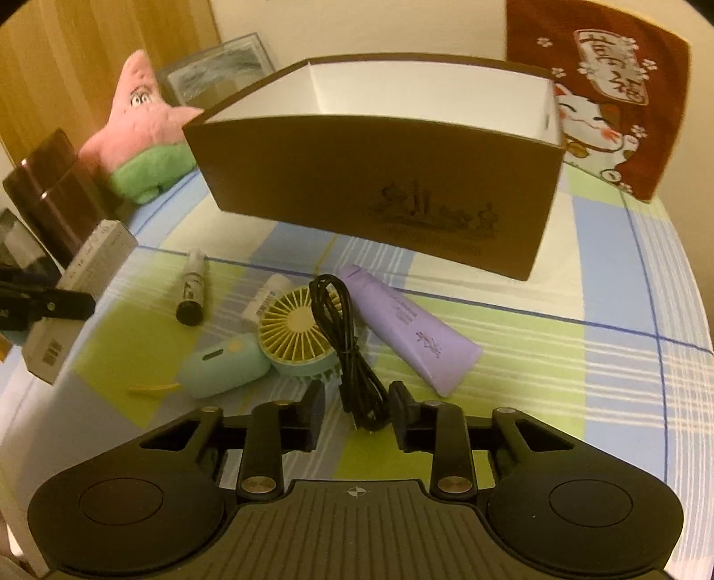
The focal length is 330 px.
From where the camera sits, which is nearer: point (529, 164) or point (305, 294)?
point (529, 164)

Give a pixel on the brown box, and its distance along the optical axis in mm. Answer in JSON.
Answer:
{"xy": [371, 179], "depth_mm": 233}

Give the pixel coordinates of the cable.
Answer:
[346,344]

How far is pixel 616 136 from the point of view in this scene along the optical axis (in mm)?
256

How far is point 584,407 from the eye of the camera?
0.570ft

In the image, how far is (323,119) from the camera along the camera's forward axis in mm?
205

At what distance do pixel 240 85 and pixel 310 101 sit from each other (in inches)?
8.15

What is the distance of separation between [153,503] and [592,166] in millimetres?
470

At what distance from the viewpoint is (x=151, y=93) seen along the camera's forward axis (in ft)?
1.209

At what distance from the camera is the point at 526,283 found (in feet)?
0.788

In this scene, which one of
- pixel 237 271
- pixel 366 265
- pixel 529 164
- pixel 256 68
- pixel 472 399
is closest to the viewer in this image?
pixel 529 164

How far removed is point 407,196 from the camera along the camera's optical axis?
231mm

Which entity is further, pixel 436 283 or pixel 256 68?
pixel 256 68

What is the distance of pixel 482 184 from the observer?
0.193m

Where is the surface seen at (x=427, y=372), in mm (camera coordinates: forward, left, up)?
(204, -45, -40)

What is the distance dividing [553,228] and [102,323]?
474 millimetres

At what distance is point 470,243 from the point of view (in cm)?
23.8

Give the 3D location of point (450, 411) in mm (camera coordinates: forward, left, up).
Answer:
(90, -27, -29)

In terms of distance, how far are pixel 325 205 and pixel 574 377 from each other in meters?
0.239
